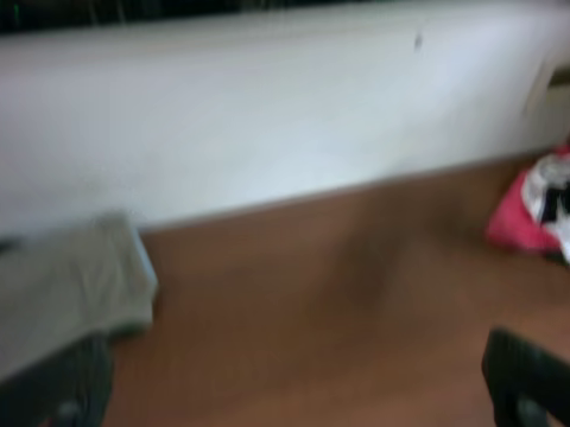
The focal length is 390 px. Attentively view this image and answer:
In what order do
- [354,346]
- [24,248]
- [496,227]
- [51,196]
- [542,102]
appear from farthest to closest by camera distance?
[542,102]
[496,227]
[51,196]
[24,248]
[354,346]

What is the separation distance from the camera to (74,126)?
65.6 cm

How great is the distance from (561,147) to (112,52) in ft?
3.67

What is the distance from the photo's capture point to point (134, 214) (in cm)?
81.0

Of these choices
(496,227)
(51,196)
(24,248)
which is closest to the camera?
(24,248)

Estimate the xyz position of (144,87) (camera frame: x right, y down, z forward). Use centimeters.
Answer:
(-23.1, -20.8, 64.3)

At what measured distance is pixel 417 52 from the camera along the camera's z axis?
0.73 metres

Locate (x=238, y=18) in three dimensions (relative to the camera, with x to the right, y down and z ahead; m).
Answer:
(-0.074, -0.309, 0.611)

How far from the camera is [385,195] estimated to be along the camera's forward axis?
88.9 cm

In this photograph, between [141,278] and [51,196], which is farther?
[51,196]

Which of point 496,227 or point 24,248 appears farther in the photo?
point 496,227

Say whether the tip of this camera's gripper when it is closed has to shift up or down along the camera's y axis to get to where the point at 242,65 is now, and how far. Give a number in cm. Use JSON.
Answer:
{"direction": "up", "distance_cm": 28.7}

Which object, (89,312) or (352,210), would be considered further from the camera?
(352,210)

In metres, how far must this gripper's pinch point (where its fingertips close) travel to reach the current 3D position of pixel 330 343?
0.57

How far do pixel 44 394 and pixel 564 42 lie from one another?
1.07m

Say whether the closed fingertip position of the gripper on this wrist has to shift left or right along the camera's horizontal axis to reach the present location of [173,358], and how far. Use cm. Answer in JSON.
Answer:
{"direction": "left", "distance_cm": 17.9}

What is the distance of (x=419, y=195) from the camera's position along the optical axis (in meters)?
0.89

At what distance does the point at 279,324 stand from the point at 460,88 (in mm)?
626

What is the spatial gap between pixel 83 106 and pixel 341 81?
1.485 feet

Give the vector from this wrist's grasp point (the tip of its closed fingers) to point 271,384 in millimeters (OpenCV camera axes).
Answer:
(-23, 226, 488)

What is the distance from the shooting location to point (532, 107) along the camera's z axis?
0.92 metres

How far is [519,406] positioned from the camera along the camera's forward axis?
0.263ft

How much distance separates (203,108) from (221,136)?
6.8 centimetres

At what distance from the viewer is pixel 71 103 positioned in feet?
2.07

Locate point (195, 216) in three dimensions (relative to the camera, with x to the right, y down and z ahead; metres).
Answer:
(-0.195, 0.007, 0.852)

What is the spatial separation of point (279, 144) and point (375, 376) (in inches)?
18.46

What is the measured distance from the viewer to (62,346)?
59.1 cm
